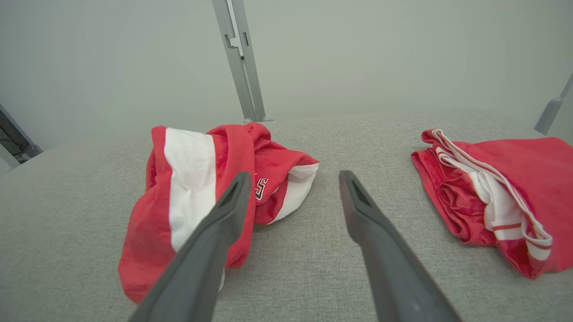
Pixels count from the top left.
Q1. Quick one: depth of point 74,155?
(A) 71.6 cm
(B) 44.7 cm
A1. B

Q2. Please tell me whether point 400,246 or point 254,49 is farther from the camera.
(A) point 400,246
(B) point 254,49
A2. B

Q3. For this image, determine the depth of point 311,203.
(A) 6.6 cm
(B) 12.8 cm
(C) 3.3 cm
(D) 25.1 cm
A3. D

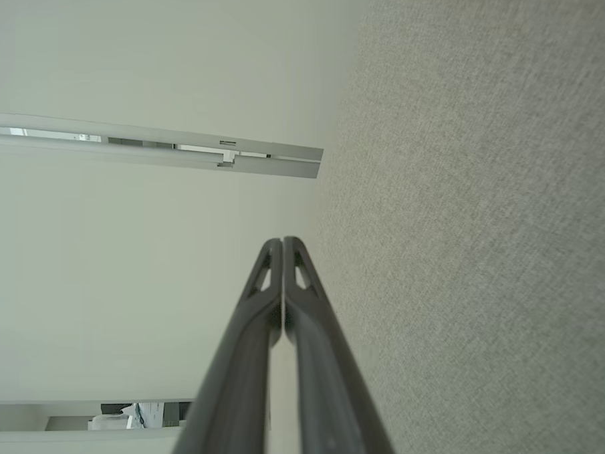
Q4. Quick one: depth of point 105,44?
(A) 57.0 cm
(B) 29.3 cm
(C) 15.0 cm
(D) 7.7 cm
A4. A

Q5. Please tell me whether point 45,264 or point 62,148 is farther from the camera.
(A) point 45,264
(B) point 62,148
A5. A

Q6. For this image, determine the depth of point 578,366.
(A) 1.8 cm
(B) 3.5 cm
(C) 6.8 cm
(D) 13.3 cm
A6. D

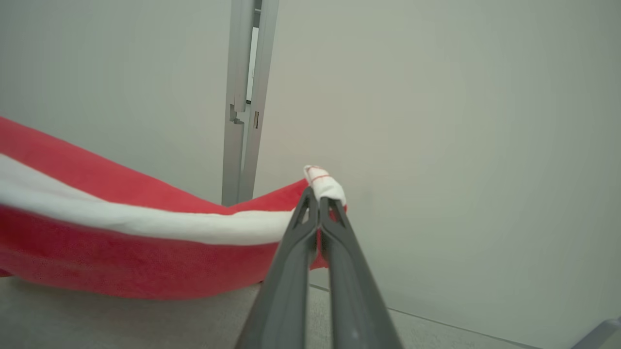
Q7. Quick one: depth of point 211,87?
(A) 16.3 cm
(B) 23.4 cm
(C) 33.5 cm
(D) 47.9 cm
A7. D

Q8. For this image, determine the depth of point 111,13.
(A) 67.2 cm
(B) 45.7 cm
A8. B

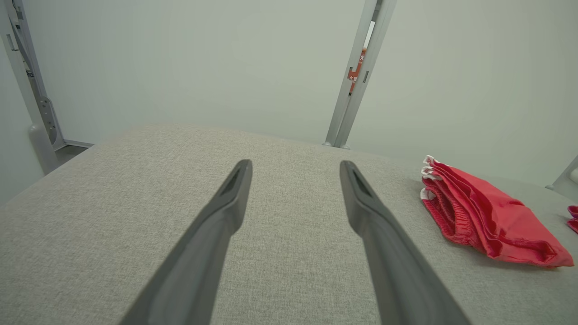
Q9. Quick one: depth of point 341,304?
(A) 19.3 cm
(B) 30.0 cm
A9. A

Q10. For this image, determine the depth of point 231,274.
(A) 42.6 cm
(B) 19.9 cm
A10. B

